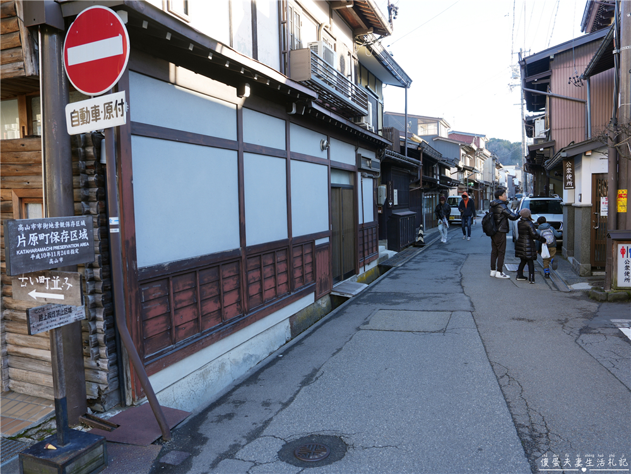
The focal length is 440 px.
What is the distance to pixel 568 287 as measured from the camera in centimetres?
1031

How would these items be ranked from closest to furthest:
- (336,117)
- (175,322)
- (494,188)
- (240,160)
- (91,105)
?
(91,105) → (175,322) → (240,160) → (336,117) → (494,188)

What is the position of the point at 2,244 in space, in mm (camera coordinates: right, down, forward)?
(-3409, 79, 4809)

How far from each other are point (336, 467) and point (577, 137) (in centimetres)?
2169

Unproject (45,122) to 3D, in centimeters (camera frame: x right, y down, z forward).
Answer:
(-228, -96, 372)

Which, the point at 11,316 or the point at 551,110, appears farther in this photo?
the point at 551,110

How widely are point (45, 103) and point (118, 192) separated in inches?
39.0

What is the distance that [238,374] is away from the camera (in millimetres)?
6500

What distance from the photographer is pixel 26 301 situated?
3311mm

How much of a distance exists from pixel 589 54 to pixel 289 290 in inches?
778

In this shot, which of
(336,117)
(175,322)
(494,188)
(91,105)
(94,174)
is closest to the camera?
(91,105)

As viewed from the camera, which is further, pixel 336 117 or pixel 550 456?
pixel 336 117

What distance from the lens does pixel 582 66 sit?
66.5 feet

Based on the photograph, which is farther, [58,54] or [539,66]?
[539,66]

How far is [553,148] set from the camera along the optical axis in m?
21.2

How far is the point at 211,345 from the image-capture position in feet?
19.2

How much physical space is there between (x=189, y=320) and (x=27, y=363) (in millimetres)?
1750

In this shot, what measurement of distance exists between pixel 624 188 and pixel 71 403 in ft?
34.3

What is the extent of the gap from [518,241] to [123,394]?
951 centimetres

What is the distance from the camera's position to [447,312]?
339 inches

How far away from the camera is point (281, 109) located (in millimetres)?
7859

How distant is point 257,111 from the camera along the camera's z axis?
280 inches

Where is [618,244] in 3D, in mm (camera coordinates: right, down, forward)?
(6036, 157, 8797)
